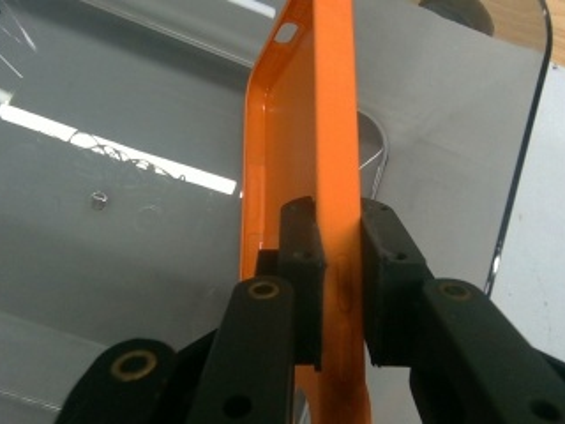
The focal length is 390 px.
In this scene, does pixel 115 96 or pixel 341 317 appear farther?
pixel 115 96

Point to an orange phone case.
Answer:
(313, 106)

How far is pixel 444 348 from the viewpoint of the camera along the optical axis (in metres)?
0.059

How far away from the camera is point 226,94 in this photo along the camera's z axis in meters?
0.178

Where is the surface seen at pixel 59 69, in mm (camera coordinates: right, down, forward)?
(-98, -63, 172)

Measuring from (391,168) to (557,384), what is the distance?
0.142 m

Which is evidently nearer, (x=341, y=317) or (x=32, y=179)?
(x=341, y=317)

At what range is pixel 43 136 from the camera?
0.167 m

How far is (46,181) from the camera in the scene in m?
0.165

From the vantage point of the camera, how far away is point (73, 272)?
16.1cm

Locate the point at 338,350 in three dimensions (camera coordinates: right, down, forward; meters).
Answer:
(0.012, 0.031, 0.084)

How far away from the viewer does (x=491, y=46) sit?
19.7 cm

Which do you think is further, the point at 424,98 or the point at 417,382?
the point at 424,98

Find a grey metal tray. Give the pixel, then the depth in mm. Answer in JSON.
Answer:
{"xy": [454, 133], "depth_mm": 189}

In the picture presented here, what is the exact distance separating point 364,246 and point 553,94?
0.598 feet

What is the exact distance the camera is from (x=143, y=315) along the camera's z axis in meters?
0.162

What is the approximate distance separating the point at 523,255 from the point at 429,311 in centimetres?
15.2

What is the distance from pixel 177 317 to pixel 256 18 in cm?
14.2

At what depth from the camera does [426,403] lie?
0.226 feet
